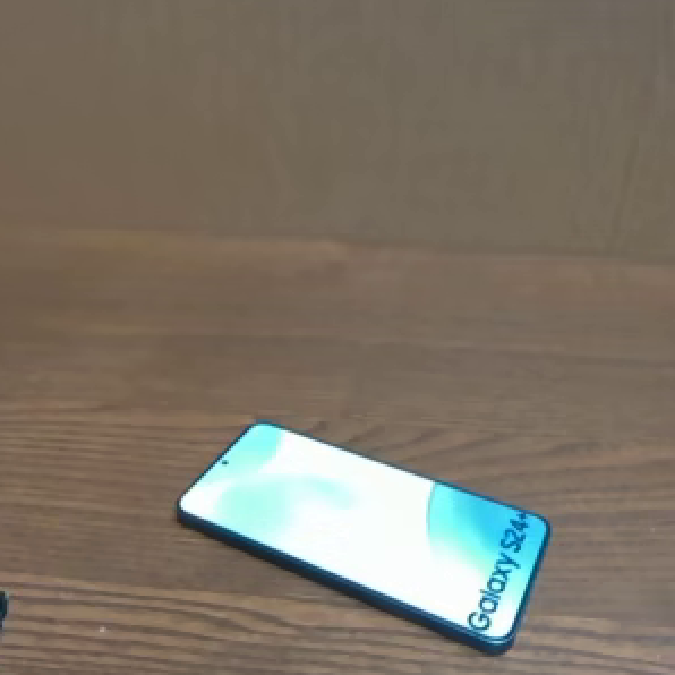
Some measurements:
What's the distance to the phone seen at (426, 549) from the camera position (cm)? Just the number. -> 31
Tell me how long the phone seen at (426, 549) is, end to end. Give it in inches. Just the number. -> 6
